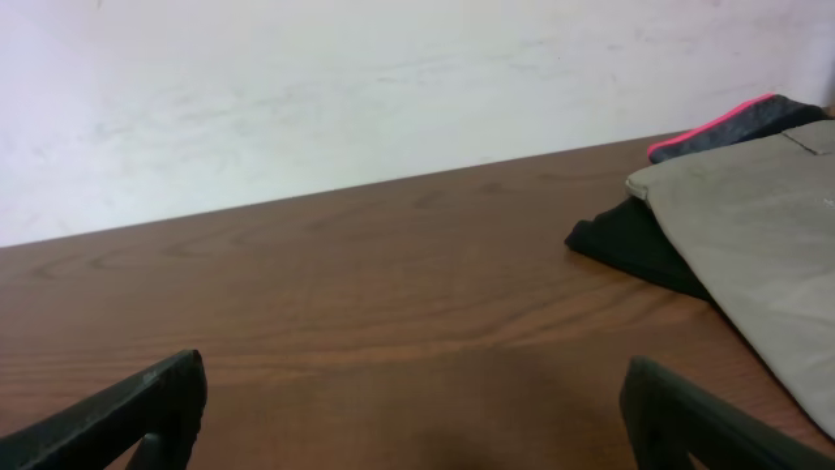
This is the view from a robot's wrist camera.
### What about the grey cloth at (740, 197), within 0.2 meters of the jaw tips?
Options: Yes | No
No

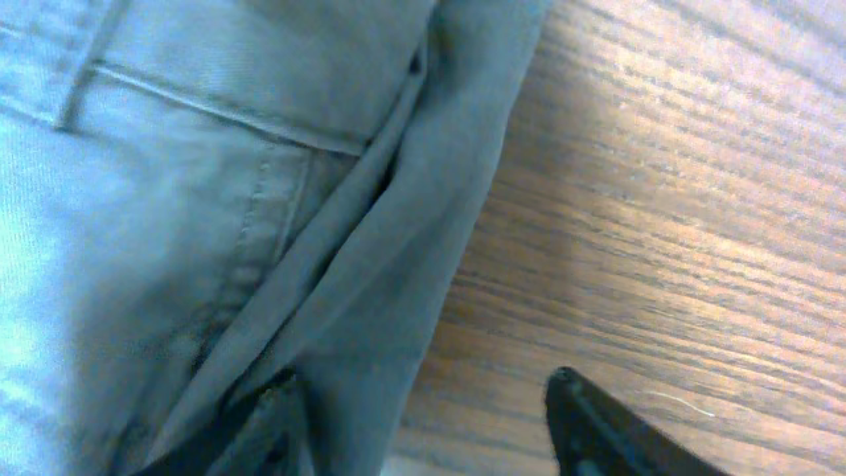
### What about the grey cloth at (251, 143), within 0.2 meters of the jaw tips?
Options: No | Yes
Yes

